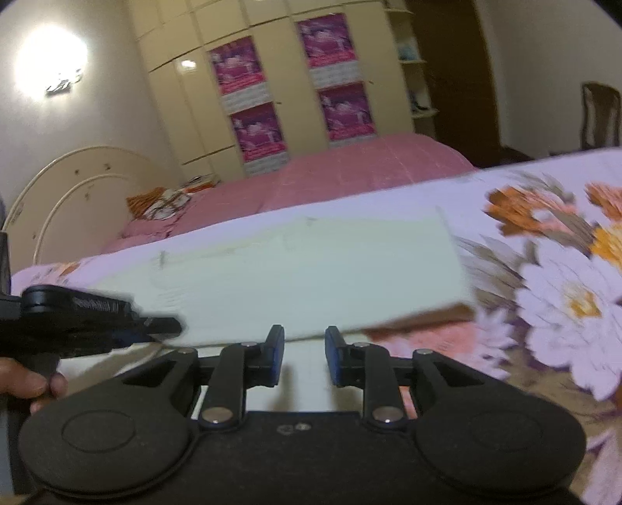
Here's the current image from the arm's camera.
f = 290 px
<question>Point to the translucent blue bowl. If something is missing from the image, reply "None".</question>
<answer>None</answer>
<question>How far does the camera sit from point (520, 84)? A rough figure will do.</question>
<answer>1.8 m</answer>
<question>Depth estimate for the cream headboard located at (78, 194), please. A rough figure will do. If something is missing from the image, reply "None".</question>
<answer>1.2 m</answer>
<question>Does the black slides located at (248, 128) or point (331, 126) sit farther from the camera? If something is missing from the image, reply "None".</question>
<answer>None</answer>
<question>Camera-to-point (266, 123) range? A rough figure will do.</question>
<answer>2.2 m</answer>
